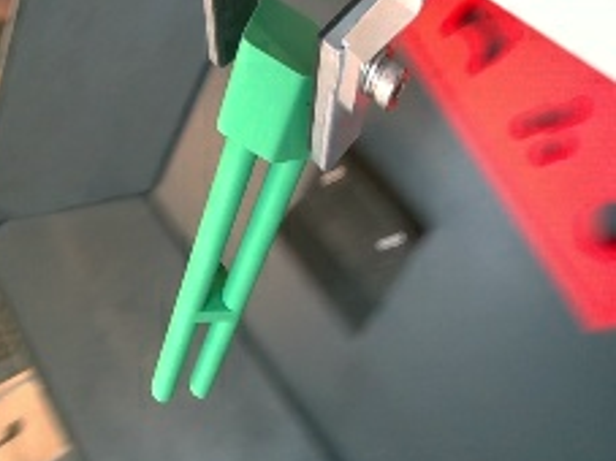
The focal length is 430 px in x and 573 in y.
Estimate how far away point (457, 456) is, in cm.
40.7
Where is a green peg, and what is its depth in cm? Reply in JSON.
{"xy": [270, 96], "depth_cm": 12.6}
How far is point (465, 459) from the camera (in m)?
0.404
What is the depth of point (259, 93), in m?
0.127
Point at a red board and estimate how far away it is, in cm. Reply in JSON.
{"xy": [541, 120], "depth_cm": 32.0}
